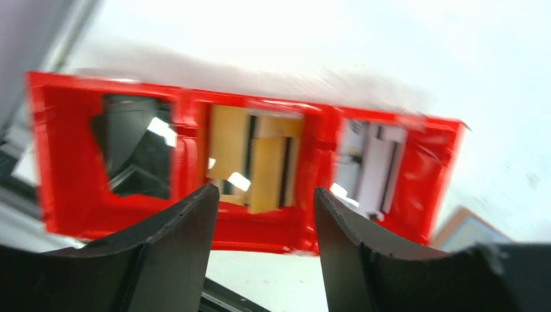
> What depth does the camera see the red tray located at (65, 169) at? Tell me briefly.
Maybe 26.1 centimetres.
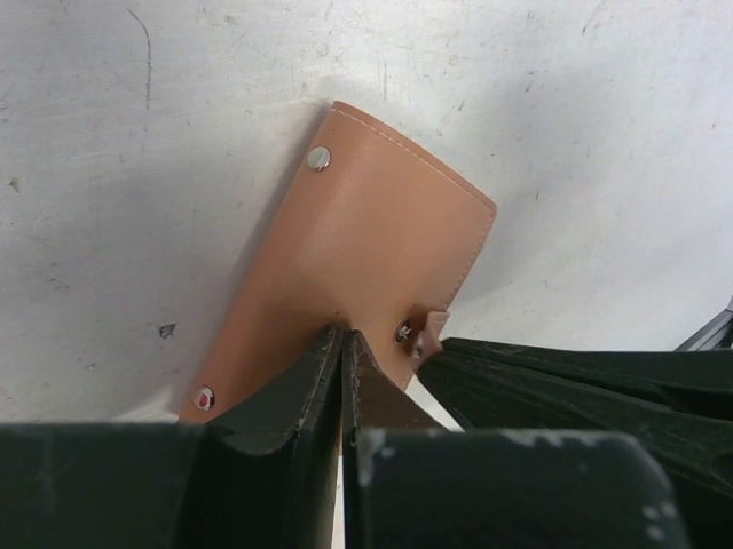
> What depth does the camera see the bench located at (48, 138) at? Tell me briefly.
Maybe 10.2 centimetres.
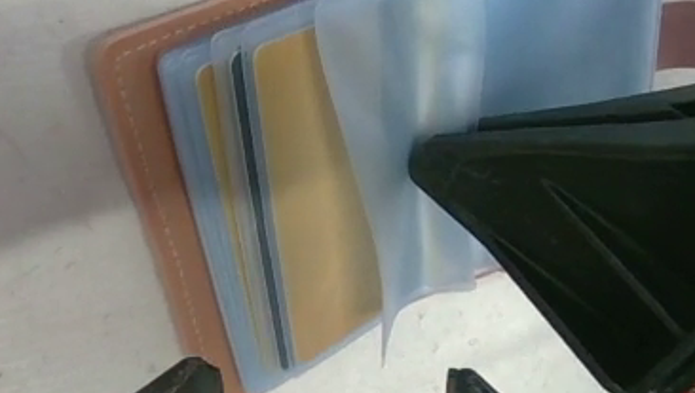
> What depth does the camera see the gold-faced card located at (316, 202) at? Tell me briefly.
Maybe 21.3 centimetres.
